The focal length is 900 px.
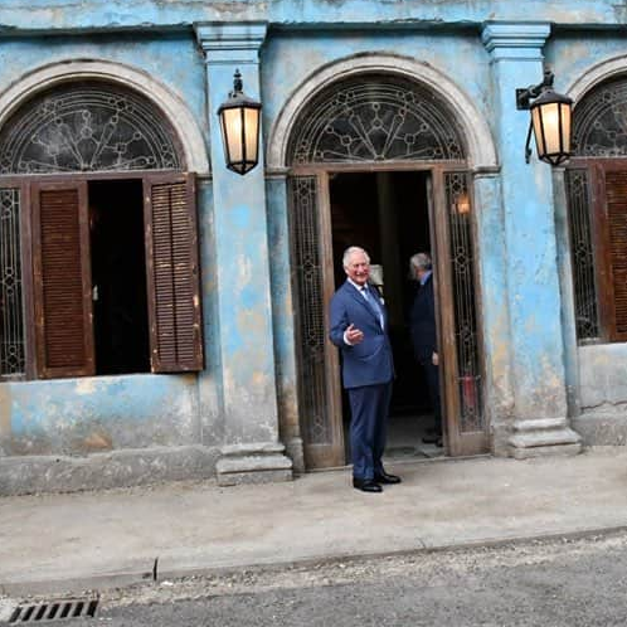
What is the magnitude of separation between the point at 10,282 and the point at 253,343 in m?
2.10

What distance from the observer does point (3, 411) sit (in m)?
7.52

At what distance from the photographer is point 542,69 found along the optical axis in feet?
25.9

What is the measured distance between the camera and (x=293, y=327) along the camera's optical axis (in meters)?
7.69

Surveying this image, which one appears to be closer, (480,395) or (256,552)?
(256,552)

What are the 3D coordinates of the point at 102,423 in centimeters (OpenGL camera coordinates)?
(-174, -91, -758)

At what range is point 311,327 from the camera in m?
7.79

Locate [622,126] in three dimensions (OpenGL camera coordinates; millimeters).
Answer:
(2885, 1744, -8296)

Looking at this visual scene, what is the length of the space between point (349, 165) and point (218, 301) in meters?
1.65

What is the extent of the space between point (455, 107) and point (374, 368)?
2.59 meters

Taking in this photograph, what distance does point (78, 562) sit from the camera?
5.54 meters

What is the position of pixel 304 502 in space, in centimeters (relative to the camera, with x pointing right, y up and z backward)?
(-7, -138, -669)

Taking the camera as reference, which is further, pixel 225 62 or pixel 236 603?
pixel 225 62

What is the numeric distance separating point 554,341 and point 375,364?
6.15 ft

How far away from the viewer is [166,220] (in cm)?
759

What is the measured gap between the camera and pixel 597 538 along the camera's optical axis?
5.69 meters

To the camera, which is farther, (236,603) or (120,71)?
(120,71)

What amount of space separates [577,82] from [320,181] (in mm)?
2547

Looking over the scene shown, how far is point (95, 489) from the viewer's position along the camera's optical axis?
297 inches

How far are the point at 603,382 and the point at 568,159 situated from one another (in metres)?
2.02

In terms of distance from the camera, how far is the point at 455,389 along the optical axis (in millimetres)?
8001
